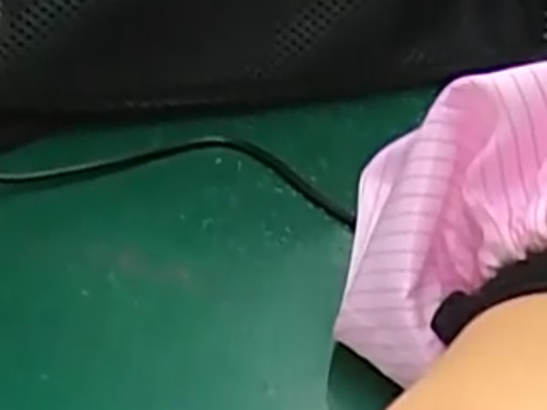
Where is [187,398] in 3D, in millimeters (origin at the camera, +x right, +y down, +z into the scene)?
(-26, 58, 290)

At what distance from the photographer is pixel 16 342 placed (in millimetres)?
303

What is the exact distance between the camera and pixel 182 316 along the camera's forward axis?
0.316m

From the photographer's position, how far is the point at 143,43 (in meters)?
0.393

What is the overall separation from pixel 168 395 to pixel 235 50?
17.1 cm

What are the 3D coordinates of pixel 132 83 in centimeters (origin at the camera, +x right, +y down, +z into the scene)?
(-5.9, -5.1, 39.8)

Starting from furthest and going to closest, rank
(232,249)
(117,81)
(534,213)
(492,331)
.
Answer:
(117,81) > (232,249) > (534,213) > (492,331)

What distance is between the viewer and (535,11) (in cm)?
44.8

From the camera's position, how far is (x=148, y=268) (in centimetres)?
33.4

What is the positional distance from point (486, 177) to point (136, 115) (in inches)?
6.75

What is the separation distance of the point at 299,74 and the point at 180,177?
0.255 feet

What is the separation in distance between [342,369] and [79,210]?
11.8 cm

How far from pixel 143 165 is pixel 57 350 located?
0.101 metres

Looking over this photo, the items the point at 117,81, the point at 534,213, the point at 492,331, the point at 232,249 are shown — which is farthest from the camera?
the point at 117,81

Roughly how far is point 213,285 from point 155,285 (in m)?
0.020

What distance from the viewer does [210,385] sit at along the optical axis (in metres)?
0.294

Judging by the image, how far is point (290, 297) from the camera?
325 mm

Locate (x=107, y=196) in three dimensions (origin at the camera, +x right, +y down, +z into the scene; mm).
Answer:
(-63, -3, 362)

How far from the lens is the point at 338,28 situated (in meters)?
0.417

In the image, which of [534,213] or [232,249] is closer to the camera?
[534,213]

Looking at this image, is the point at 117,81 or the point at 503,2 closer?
the point at 117,81

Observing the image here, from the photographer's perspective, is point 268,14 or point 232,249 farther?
point 268,14

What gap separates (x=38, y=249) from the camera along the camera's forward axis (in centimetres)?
33.7
